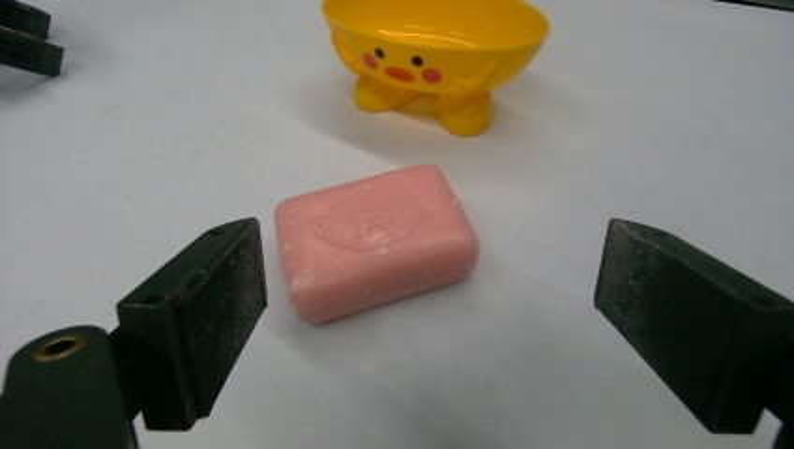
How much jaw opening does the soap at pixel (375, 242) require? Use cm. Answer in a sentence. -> The span of the soap at pixel (375, 242) from edge to edge is 5.2 cm.
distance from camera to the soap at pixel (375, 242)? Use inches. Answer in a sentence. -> The estimated depth of the soap at pixel (375, 242) from the camera is 6.1 in.
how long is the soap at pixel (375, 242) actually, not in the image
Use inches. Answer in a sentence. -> Based on the photo, the length of the soap at pixel (375, 242) is estimated at 2.9 in.
